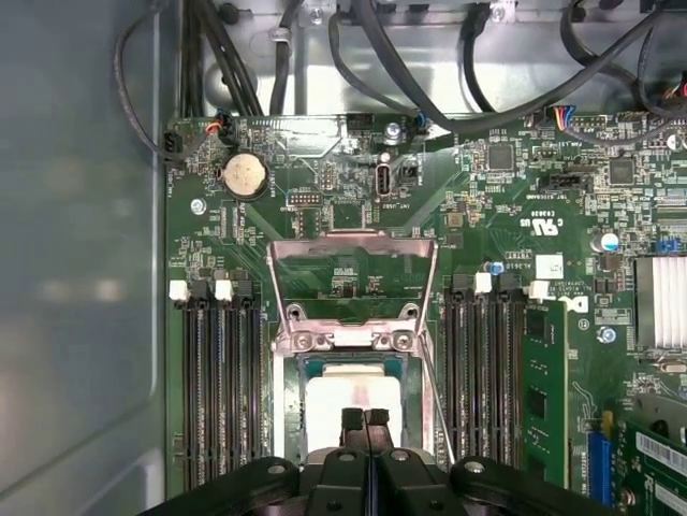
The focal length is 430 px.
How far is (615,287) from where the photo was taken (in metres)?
0.201

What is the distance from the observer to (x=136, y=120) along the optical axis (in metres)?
0.172

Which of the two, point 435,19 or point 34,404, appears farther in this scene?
point 435,19

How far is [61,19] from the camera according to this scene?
136 millimetres

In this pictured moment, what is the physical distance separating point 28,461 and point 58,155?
9.2 cm

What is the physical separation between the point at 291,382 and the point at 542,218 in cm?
14.2

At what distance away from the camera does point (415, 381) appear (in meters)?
0.199

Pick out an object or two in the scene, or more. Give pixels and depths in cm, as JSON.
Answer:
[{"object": "cpu cover", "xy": [350, 249], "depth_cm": 20.4}]

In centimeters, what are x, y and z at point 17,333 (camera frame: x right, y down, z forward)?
(-9.0, 2.0, 11.7)

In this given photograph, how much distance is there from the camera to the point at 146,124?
192 millimetres

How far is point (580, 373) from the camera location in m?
0.200

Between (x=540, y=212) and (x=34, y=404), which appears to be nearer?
(x=34, y=404)

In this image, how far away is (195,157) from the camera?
0.207 metres

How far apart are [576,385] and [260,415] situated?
151mm

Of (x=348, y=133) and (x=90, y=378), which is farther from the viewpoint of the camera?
(x=348, y=133)

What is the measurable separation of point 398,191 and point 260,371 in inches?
4.24

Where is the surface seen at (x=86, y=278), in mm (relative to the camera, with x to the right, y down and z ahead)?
(-89, 6, 148)

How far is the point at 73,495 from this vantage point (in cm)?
14.1
